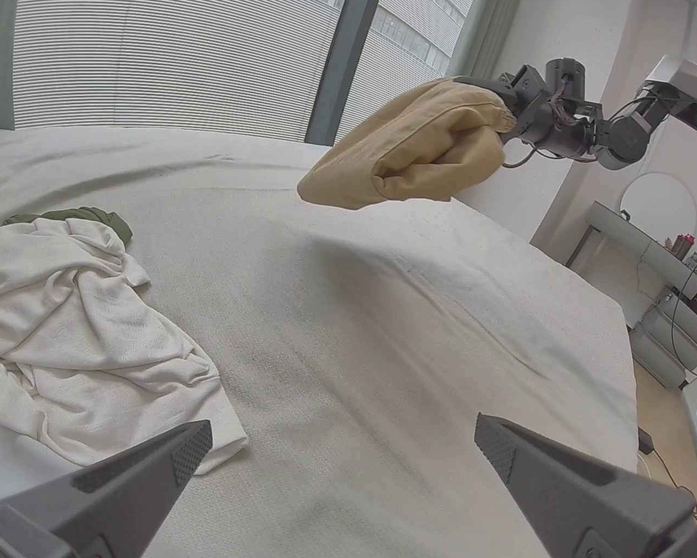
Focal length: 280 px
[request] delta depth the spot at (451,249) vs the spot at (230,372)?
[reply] The spot at (451,249) is farther by 38.1cm.
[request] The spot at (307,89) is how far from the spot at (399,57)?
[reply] Around 55.6cm, point to point.
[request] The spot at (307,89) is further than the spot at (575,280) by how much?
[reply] Roughly 43.8cm.
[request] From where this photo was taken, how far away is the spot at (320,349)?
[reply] Its depth is about 25.8cm.
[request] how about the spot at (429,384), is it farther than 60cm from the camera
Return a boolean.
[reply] False
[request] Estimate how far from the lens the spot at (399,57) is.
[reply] Estimated at 129.4cm.
